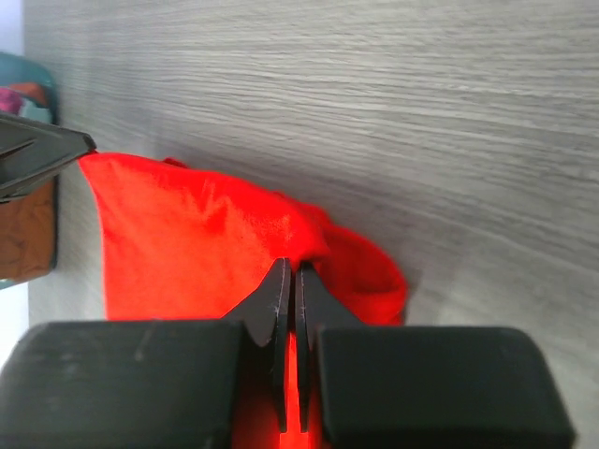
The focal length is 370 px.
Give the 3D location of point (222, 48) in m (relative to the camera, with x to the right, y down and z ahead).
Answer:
(-0.053, -0.120, 0.248)

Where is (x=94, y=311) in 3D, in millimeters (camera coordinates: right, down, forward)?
(-259, 110, 456)

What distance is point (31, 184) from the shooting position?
27.5 centimetres

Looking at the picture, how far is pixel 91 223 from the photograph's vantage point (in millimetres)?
434

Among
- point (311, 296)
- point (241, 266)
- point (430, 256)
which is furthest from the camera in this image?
point (241, 266)

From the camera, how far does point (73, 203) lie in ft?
1.536

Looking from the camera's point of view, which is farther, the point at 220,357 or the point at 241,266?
the point at 241,266

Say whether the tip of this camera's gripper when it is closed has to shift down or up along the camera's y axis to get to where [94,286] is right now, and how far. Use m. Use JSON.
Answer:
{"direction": "down", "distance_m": 0.059}

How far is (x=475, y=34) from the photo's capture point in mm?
145

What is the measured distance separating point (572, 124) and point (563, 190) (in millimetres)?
23

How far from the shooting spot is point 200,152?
275 millimetres

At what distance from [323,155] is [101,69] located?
30.8 centimetres

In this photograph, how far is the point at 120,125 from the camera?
36.0 cm

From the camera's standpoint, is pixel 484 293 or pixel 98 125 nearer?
pixel 484 293

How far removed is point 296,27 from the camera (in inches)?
8.06

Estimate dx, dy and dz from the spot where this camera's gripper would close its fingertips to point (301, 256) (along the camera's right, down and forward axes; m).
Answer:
(0.003, -0.005, -0.007)

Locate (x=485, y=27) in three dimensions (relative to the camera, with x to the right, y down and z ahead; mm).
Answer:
(73, -77, 143)

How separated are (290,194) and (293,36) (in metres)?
0.089

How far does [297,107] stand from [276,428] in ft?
0.560

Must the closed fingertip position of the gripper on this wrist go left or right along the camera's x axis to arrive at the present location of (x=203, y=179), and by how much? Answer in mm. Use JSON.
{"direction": "left", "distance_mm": 55}

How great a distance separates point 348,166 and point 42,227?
495 millimetres

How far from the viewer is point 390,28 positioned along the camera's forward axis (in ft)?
0.552

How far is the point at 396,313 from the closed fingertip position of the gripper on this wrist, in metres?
0.058

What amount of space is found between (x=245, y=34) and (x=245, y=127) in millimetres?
59

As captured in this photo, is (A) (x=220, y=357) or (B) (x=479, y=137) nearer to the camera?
(A) (x=220, y=357)

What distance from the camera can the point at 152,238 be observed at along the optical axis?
277 millimetres

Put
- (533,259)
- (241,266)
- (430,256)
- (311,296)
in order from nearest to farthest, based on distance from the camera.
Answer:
(311,296), (533,259), (430,256), (241,266)
